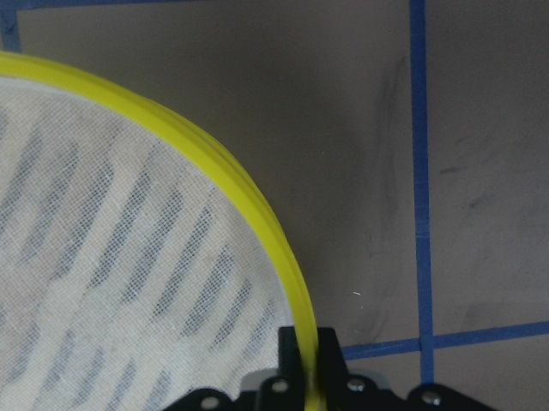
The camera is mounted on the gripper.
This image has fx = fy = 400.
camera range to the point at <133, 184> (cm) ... 15.3
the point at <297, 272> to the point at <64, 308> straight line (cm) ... 9.9
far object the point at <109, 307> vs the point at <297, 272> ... point at <109, 307>
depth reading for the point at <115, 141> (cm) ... 14.8
